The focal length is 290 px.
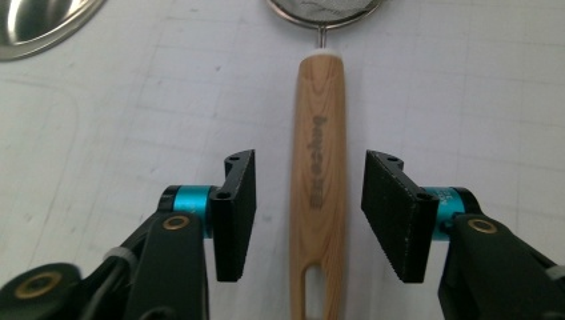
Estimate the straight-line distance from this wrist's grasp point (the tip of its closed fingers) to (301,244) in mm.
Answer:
25

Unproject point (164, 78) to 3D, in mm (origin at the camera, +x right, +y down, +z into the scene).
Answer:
(-68, -47, 165)

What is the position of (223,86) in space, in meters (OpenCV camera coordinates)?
(-0.032, -0.040, 0.157)

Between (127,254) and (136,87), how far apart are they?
130mm

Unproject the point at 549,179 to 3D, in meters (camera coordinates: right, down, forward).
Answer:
(0.112, 0.008, 0.120)

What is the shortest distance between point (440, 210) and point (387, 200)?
0.014m

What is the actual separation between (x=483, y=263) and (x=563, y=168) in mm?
103

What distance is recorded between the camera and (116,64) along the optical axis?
0.174m

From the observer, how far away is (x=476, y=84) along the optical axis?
0.441 feet

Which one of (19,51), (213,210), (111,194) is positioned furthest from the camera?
(19,51)

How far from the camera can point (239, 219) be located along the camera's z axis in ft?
0.261

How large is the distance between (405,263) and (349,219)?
0.177 feet

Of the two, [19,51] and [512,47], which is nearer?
[512,47]

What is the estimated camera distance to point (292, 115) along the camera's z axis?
0.147 m

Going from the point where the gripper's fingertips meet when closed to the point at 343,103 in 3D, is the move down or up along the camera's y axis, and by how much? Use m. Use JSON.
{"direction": "up", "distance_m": 0.033}

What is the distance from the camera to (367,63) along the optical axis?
14.6cm

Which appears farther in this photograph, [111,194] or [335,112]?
[111,194]

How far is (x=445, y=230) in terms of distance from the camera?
7.7cm

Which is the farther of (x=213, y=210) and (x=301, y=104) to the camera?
(x=301, y=104)

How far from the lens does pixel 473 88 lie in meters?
0.134

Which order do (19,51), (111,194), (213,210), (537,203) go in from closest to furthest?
(213,210) < (537,203) < (111,194) < (19,51)

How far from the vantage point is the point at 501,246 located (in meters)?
0.061

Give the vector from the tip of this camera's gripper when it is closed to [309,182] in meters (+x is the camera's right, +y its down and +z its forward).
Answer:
(0.001, 0.001, 0.004)

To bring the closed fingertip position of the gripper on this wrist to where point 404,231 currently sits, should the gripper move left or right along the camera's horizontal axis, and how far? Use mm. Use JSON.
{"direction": "right", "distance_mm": 22}

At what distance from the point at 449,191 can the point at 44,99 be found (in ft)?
0.727

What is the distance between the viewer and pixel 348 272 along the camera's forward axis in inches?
4.93

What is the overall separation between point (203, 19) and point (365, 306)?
0.173 meters
